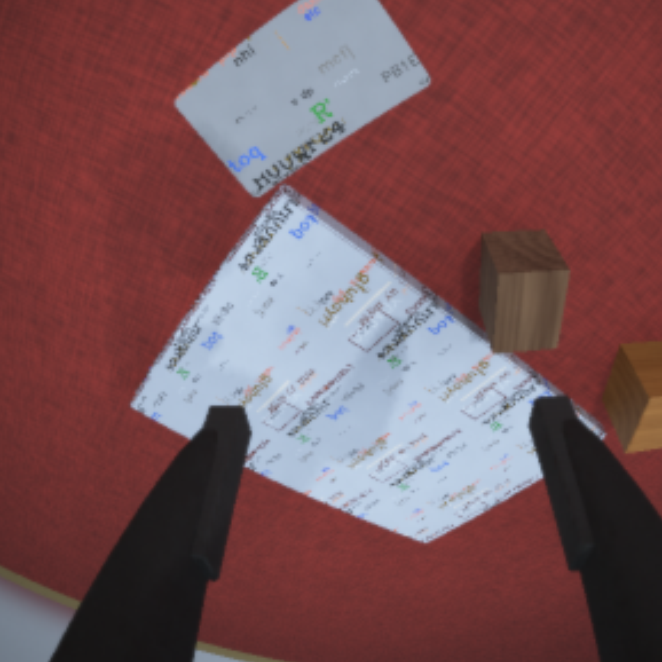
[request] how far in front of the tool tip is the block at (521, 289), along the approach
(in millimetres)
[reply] roughly 84 mm
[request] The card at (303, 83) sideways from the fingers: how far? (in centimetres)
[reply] left 3.0 cm
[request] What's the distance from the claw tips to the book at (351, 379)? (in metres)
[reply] roughly 0.140 m
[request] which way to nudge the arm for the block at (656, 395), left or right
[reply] right
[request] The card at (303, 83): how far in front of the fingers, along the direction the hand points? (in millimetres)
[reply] roughly 113 mm
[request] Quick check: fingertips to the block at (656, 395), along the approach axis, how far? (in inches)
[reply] roughly 3.2 in
